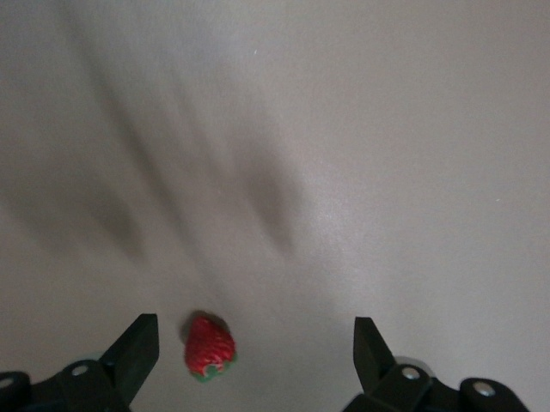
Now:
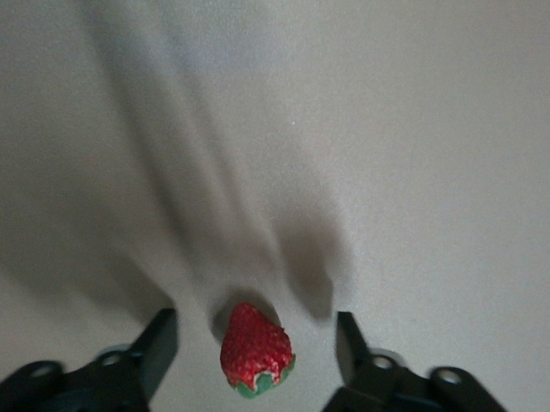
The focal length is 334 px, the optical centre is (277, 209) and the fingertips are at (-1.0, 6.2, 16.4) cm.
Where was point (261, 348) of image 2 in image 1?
[208, 348]
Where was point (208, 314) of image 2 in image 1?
[175, 327]
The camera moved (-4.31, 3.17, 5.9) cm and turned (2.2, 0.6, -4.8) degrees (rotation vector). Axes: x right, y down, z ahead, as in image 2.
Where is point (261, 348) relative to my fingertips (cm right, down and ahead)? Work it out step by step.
In image 1: (208, 348)
Lens distortion: small
Corrected for the turn = (208, 348) rotated by (-2.2, -0.6, 4.8) degrees = (191, 357)
Parallax in x = 191 - 261 = -70 px
Pixels from centre = 191 - 277 = -86 px
Depth = (focal length × move right - pixels from centre × move ahead) / parallax = (334 × (-4.31) - (-86) × 5.9) / (-70) = (-1439.54 - (-507.4)) / (-70) = -932.14 / (-70) = 13.3 cm
Right of the camera = (x - centre x) × depth / focal length = (261 - 277) × 13.3 / 334 = -0.6 cm
Down from the camera = (y - centre y) × depth / focal length = (348 - 209) × 13.3 / 334 = 5.5 cm
Offset = (right, down, depth) - fingertips = (-0.6, 5.5, 13.3) - (-1.0, 6.2, 16.4) = (0.4, -0.7, -3.1) cm
Would closing now pinch that exact spot? maybe
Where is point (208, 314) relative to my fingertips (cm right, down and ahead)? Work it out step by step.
In image 1: (175, 327)
Lens distortion: small
Corrected for the turn = (175, 327) rotated by (-2.2, -0.6, 4.8) degrees = (159, 333)
Parallax in x = 159 - 208 = -49 px
Pixels from centre = 159 - 277 = -118 px
Depth = (focal length × move right - pixels from centre × move ahead) / parallax = (334 × (-4.31) - (-118) × 5.9) / (-49) = (-1439.54 - (-696.2)) / (-49) = -743.34 / (-49) = 15.2 cm
Right of the camera = (x - centre x) × depth / focal length = (208 - 277) × 15.2 / 334 = -3.1 cm
Down from the camera = (y - centre y) × depth / focal length = (314 - 209) × 15.2 / 334 = 4.8 cm
Offset = (right, down, depth) - fingertips = (-3.1, 4.8, 15.2) - (-1.0, 6.2, 16.4) = (-2.1, -1.4, -1.2) cm
Would closing now pinch that exact spot? maybe
